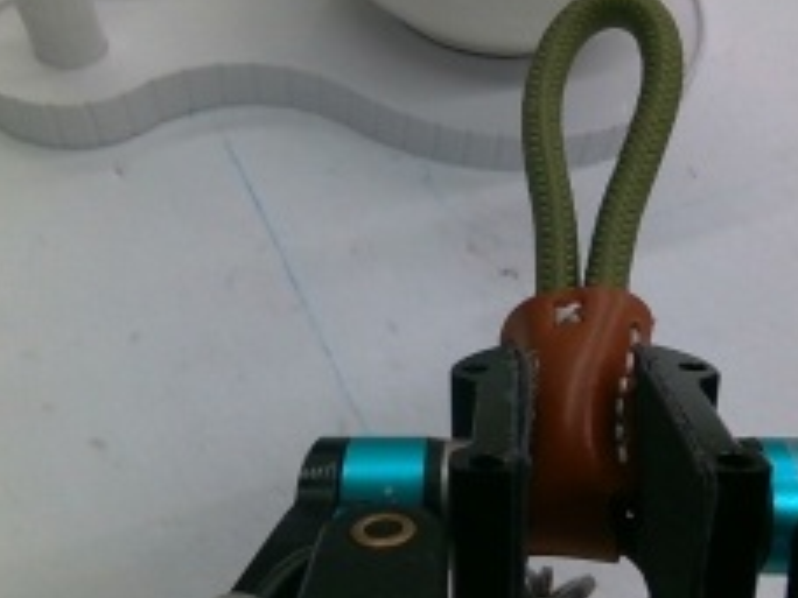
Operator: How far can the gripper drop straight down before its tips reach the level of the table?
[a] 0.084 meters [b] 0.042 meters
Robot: [a] 0.084 meters
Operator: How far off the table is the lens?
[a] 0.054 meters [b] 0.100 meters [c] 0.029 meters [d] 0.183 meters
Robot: [d] 0.183 meters
